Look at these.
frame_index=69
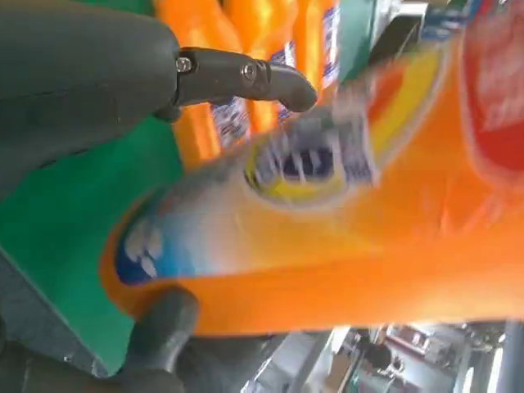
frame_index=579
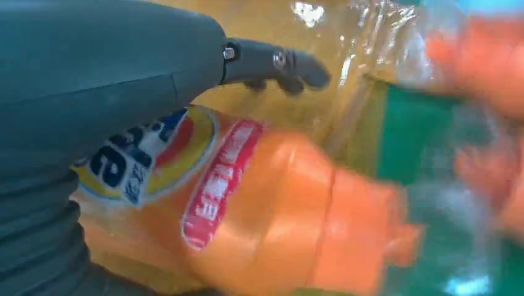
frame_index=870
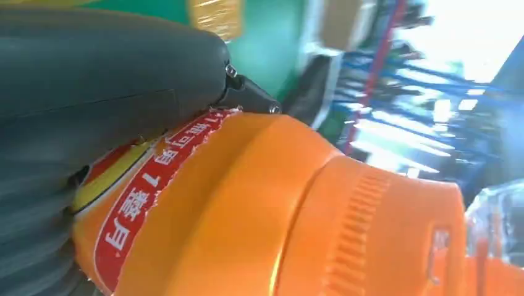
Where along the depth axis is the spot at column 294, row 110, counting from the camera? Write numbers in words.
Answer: eighty-four centimetres
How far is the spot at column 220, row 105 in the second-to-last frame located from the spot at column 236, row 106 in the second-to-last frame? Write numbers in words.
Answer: one centimetre
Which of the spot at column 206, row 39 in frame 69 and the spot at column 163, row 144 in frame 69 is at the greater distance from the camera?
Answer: the spot at column 163, row 144 in frame 69
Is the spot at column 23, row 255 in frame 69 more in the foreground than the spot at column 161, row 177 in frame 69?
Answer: yes
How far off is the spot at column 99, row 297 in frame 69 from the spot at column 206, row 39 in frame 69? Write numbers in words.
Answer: twenty-five centimetres
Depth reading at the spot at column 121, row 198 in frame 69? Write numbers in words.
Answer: thirty-one centimetres
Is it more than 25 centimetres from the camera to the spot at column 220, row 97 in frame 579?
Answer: no
